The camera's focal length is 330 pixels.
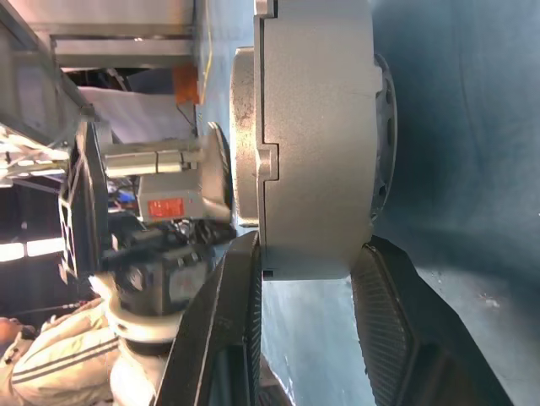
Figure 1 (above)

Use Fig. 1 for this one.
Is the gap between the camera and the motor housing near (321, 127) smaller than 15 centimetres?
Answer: yep
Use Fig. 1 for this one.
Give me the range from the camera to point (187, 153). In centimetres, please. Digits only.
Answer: 77.8
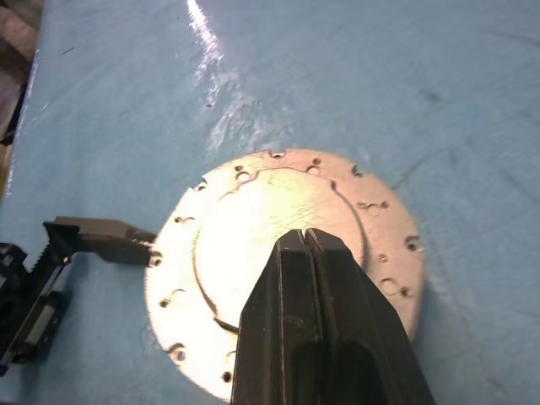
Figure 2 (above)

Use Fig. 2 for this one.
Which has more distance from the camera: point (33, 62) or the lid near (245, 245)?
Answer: point (33, 62)
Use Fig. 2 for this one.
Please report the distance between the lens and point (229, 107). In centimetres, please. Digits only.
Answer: 23.6
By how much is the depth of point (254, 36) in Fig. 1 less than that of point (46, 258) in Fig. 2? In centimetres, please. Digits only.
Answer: 9.6
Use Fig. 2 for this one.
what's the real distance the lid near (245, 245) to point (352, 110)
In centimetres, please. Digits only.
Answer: 12.8
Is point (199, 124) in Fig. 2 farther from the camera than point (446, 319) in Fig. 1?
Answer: yep
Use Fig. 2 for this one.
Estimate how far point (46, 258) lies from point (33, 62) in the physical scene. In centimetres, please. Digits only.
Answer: 32.7
